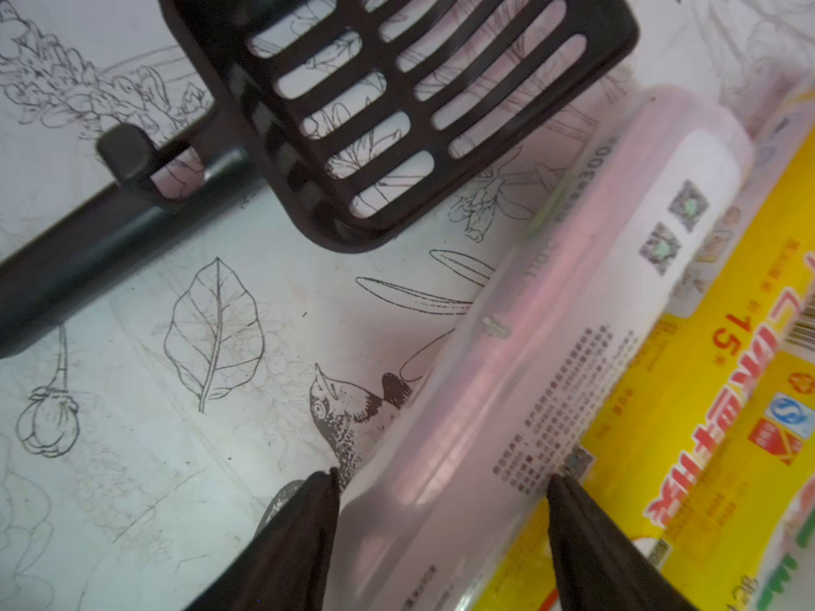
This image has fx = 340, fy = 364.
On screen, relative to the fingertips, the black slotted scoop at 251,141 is higher.
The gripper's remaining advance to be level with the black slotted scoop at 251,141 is 1.8 inches.
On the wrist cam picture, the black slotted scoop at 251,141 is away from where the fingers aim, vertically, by 3.2 inches up.
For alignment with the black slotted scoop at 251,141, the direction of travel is left.
